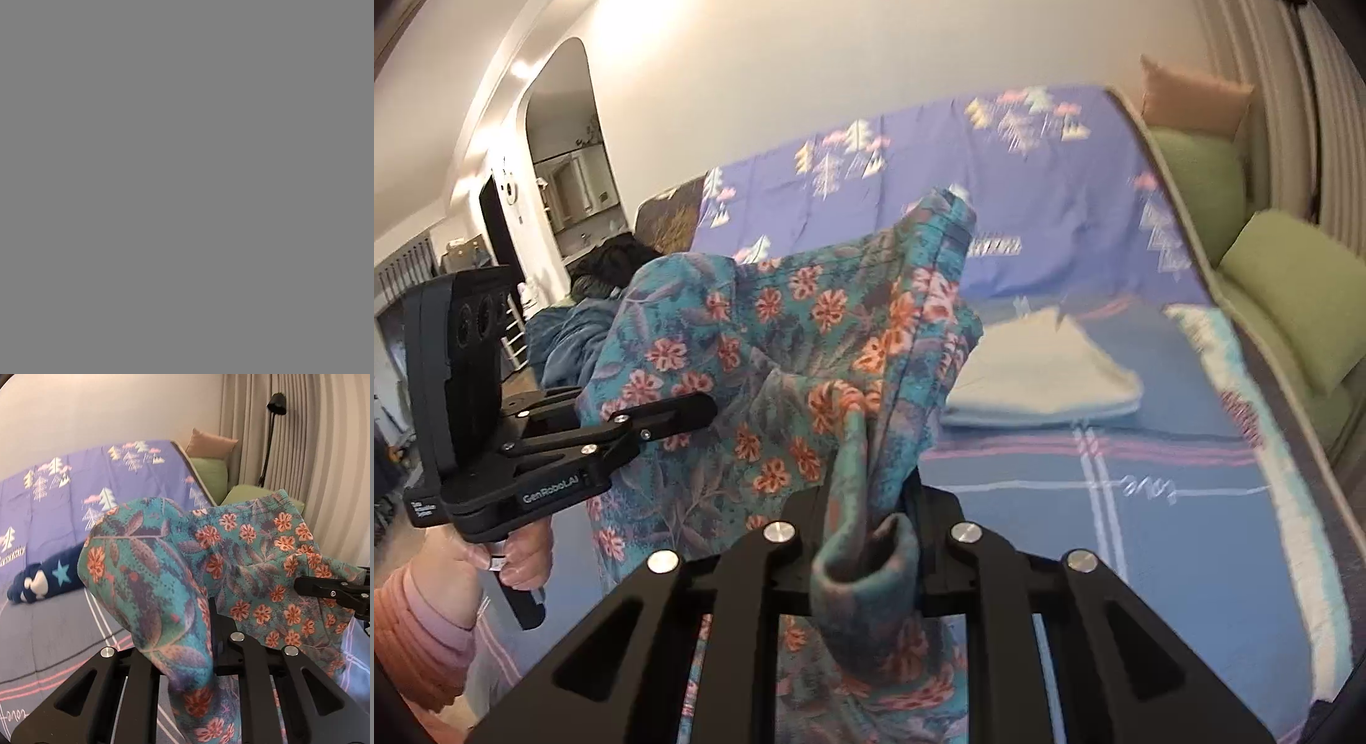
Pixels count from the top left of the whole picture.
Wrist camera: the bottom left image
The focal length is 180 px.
how far between the teal floral garment at (229, 556) and the purple tree-print blanket at (59, 493)
Answer in centimeters.

Just about 95.7 centimetres.

Estimate depth: the teal floral garment at (229, 556). Answer in centimeters.

15.0 centimetres or so.

Find the depth of the surface at (125, 420). Answer in centimeters.

Looks like 89.4 centimetres.

How far back is the purple tree-print blanket at (59, 493) relative to the surface at (85, 554), as seen by the camera? Answer in centimeters.

My estimate is 61.9 centimetres.

I'm trying to figure out if the surface at (172, 435) or the surface at (148, 600) is closer to the camera. Which?

The surface at (148, 600) is closest.

How far does the camera sit from the surface at (206, 457)? Answer in centimeters.

Around 118.7 centimetres.

